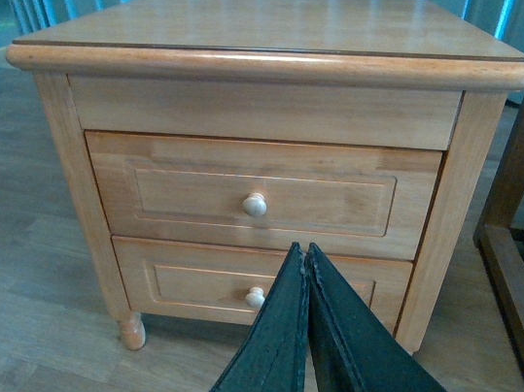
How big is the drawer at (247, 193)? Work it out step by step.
Actual size ≈ 36.3 cm
Edges: (97, 184), (428, 206)
Size in the image = sqrt((428 - 97)^2 + (206 - 184)^2) = 332 px
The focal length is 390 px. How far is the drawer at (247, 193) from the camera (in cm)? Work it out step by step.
Depth = focal length * actual size / size in the image = 390 * 36.3 / 332 = 42.6 cm
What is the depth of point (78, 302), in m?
0.716
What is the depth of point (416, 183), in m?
0.392
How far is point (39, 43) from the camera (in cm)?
35.2
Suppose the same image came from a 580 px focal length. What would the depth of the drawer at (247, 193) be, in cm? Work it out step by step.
Depth = focal length * actual size / size in the image = 580 * 36.3 / 332 = 63.4 cm
